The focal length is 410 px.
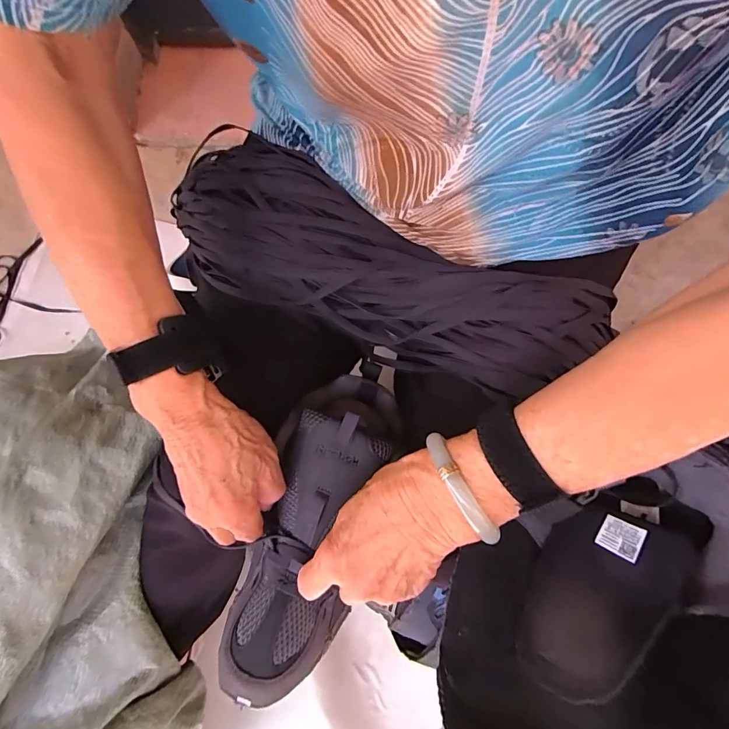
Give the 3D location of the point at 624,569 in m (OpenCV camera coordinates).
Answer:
(0.180, 0.142, 0.284)

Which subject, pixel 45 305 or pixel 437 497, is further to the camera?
pixel 45 305

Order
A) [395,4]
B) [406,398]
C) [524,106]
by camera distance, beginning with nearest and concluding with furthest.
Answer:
1. [395,4]
2. [524,106]
3. [406,398]

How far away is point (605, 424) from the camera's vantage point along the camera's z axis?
17.4 cm

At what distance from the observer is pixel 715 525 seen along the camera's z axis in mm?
270

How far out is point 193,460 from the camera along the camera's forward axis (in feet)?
0.851

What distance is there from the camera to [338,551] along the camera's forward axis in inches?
9.59

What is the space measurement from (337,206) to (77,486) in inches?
16.00

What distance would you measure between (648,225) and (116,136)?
0.325m

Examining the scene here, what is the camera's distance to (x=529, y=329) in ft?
0.983

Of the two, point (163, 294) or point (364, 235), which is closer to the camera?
point (163, 294)

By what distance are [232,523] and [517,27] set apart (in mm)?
311

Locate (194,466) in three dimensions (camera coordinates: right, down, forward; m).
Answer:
(-0.108, 0.065, 0.261)

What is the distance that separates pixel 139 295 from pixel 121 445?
1.029ft

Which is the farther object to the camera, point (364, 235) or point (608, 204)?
point (364, 235)

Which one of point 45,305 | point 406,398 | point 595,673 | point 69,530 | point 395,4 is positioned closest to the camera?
point 395,4

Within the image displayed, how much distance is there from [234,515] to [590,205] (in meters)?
0.309

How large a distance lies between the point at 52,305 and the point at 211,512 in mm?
660

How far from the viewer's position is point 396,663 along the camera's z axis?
647 millimetres

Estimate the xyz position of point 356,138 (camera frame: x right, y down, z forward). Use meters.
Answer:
(-0.006, -0.161, 0.292)

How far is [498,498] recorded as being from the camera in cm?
20.5

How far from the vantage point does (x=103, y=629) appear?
0.435 metres

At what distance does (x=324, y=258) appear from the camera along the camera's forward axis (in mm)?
315
